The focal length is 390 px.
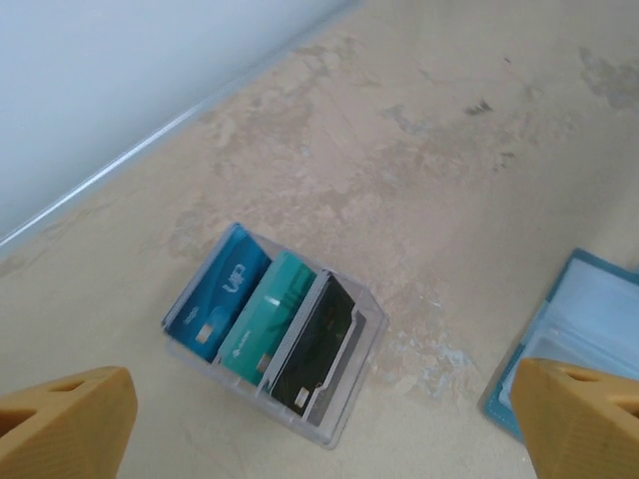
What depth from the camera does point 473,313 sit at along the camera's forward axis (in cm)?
30.2

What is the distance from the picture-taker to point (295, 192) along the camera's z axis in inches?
15.65

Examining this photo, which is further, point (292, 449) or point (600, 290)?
point (600, 290)

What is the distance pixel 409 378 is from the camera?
11.10 inches

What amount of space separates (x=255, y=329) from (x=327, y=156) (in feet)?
0.74

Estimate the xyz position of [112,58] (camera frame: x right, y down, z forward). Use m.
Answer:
(-0.251, -0.220, 0.475)

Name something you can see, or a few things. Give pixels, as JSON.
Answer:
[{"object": "clear tray", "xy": [343, 416]}]

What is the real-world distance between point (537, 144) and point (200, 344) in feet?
1.21

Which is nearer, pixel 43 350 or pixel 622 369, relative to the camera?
pixel 622 369

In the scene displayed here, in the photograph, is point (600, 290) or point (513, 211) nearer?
point (600, 290)

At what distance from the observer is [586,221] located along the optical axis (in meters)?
0.33

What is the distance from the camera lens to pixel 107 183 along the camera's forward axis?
44.5cm

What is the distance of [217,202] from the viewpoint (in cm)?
40.4

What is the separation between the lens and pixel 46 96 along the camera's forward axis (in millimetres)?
445

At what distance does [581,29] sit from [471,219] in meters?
0.34

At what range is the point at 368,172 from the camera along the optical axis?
399 millimetres

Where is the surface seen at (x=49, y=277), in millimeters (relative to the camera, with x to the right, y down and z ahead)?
(-261, 40, 378)

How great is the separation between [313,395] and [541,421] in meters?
0.18
